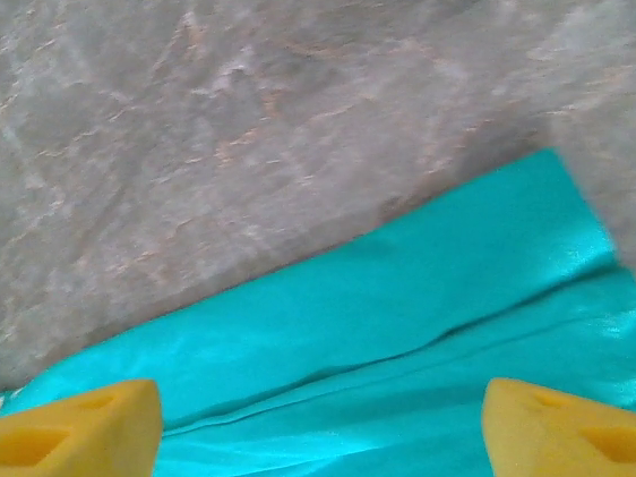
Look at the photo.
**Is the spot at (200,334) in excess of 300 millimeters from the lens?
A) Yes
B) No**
B

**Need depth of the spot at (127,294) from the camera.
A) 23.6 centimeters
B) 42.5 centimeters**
A

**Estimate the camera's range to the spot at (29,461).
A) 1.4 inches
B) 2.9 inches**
B

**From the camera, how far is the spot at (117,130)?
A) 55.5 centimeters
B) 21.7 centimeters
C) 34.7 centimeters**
B

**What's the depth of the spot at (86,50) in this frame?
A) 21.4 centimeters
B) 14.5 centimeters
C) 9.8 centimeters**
A

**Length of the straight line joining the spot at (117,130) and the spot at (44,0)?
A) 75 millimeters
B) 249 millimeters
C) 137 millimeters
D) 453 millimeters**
A

